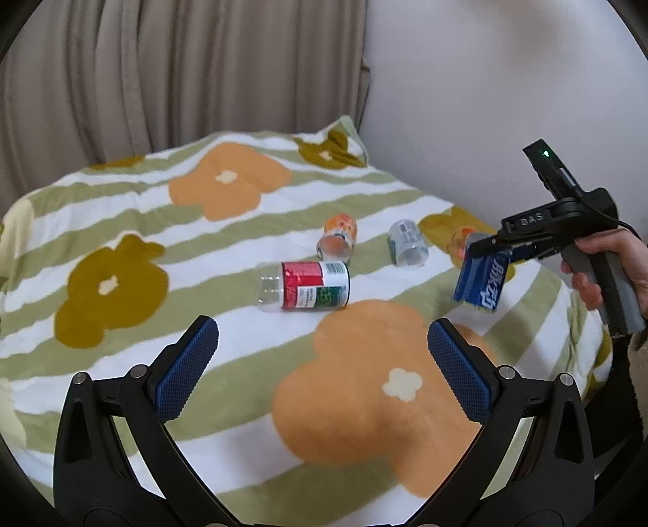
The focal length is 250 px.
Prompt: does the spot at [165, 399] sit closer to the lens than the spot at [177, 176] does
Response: yes

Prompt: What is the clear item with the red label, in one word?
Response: Bottle

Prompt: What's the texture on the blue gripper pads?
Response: The blue pads have a fine grid of small raised dots.

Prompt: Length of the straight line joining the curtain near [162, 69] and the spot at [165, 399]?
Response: Roughly 88.3 cm in a straight line.

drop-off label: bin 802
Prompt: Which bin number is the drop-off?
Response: The drop-off is bin 802.

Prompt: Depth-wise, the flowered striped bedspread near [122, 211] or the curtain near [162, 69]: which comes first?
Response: The flowered striped bedspread is closest.

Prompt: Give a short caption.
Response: Handheld gripper holding a blue package

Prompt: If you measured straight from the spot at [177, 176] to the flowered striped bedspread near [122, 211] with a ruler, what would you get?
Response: Just about 18.0 cm.

